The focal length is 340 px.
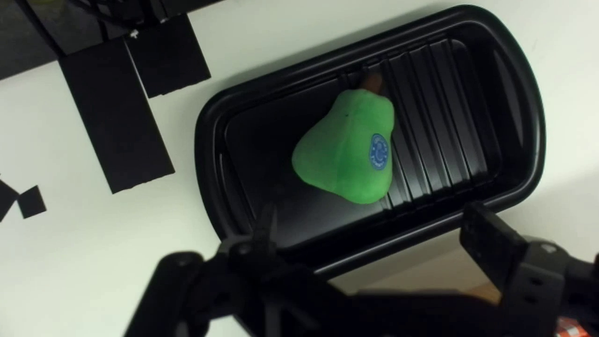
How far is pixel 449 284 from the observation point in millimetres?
300

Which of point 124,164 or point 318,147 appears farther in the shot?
point 124,164

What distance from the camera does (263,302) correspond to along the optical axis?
0.097 meters

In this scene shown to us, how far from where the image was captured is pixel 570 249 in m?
0.303

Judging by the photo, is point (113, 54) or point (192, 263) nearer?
point (192, 263)

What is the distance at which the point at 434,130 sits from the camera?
10.73 inches

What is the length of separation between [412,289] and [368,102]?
173mm

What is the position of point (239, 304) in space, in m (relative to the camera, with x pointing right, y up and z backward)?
(-0.021, -0.045, -0.116)

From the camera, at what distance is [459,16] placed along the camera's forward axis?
241 mm

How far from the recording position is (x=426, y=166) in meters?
0.276

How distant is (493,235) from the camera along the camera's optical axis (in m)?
0.133

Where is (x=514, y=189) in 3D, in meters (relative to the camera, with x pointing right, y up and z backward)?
(0.165, -0.016, -0.266)

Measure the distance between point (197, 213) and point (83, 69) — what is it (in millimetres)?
136

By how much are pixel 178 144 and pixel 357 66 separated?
0.488ft

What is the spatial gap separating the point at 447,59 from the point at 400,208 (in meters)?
0.123

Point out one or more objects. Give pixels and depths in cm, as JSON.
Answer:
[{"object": "black tray", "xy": [434, 121], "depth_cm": 27.2}, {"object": "pear", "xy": [344, 150], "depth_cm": 21.1}]

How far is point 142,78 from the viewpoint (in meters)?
0.258

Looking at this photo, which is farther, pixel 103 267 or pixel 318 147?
pixel 103 267
